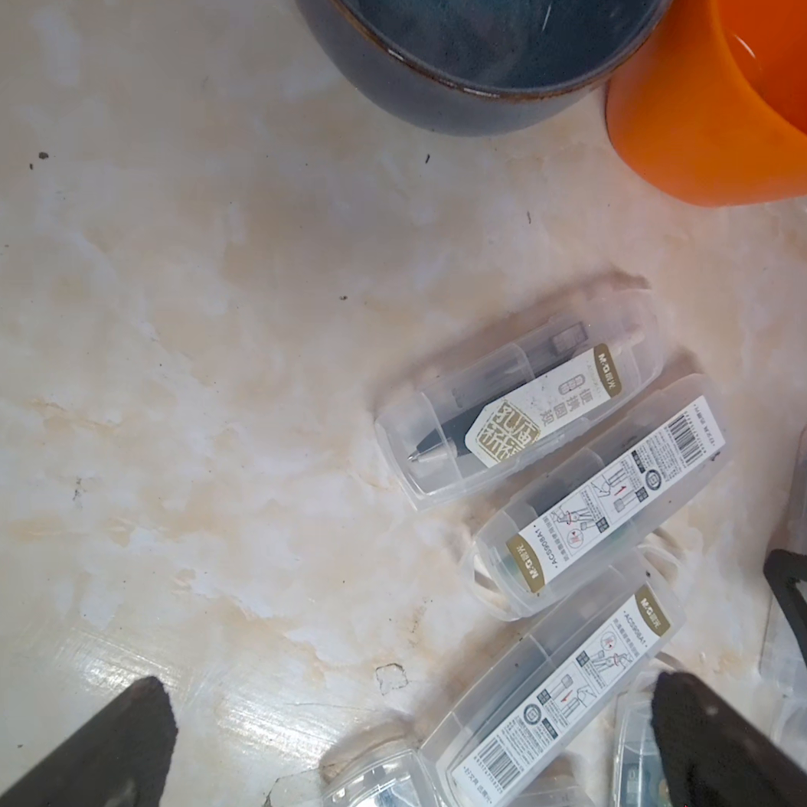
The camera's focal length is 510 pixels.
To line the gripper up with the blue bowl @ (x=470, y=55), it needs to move 0.026 m to the right.
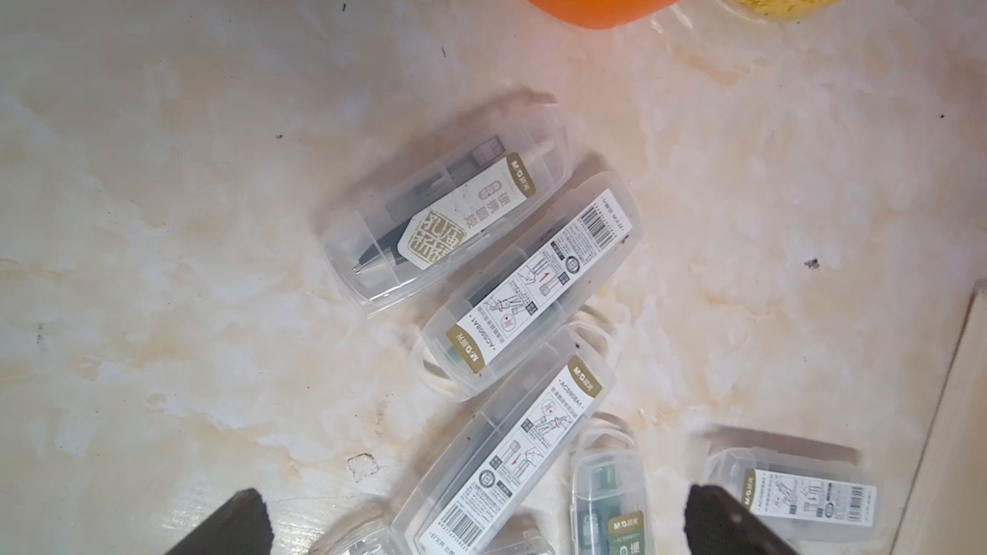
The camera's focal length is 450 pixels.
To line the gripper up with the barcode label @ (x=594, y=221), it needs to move 0.062 m to the right.
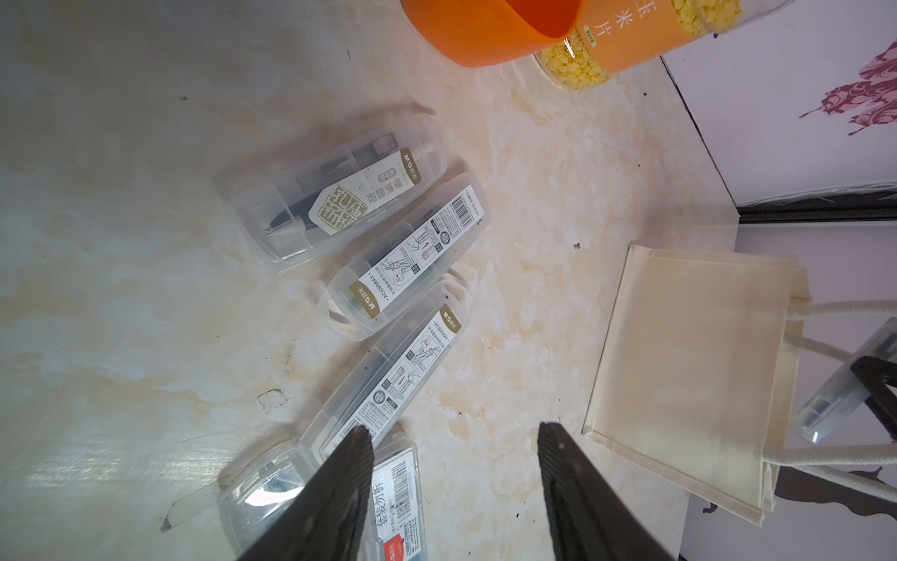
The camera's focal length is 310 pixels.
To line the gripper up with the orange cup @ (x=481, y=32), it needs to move 0.017 m to the right.
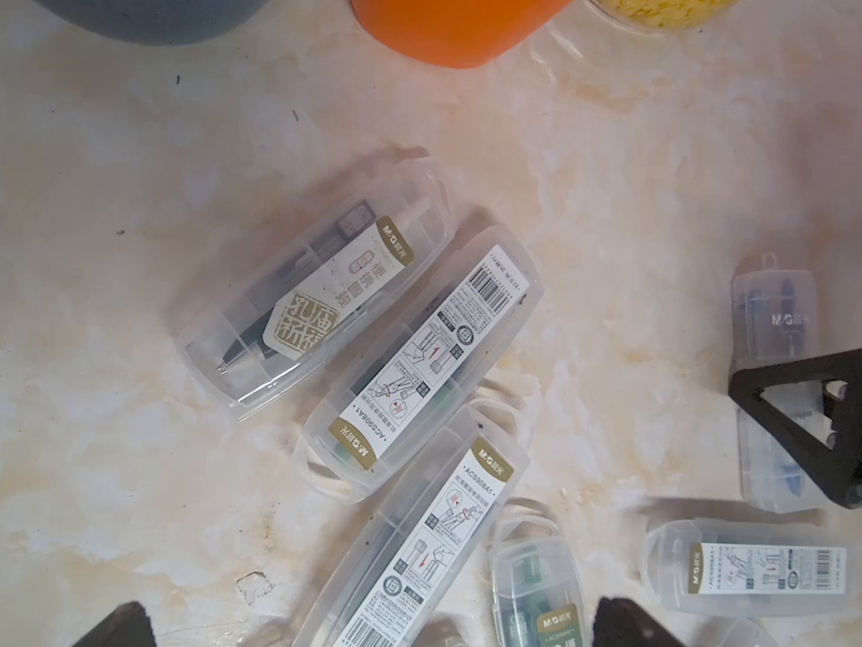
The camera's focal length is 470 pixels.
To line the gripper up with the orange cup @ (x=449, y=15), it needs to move 0.032 m to the right.
